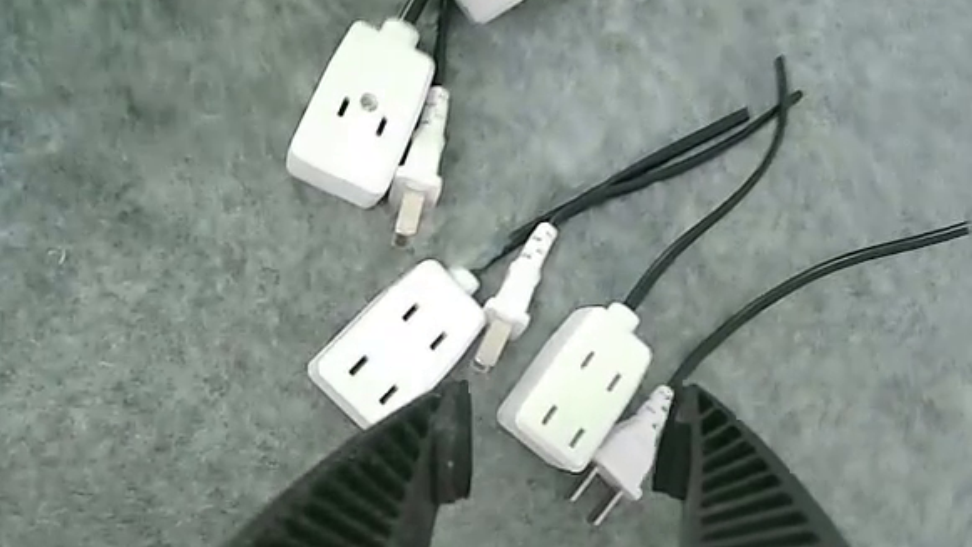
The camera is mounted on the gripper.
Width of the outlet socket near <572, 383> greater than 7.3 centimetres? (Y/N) N
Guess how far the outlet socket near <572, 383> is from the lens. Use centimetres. The camera is 23.4 centimetres from the outlet socket near <572, 383>.
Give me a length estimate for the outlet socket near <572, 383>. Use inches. Looks like 2.2 inches.
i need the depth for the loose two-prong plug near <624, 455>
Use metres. Roughly 0.246 metres from the viewpoint.
